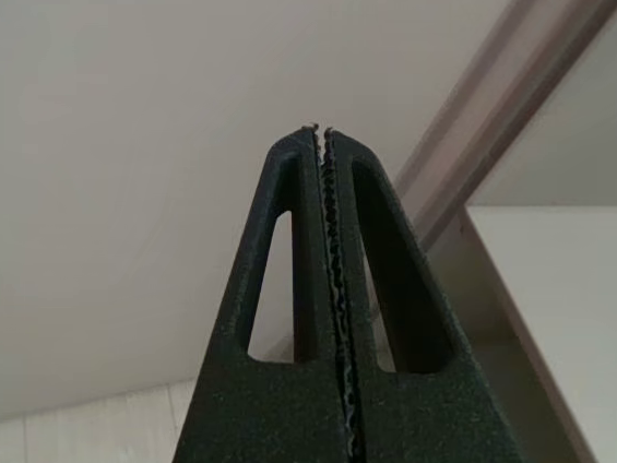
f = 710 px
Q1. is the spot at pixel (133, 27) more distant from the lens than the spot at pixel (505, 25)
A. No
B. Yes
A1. A

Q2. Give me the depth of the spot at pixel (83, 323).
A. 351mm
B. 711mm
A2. B

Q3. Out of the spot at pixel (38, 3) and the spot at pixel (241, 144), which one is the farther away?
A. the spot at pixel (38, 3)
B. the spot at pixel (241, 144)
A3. B

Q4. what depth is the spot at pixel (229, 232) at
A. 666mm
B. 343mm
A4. A

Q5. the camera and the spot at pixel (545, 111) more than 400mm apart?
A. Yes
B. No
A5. A

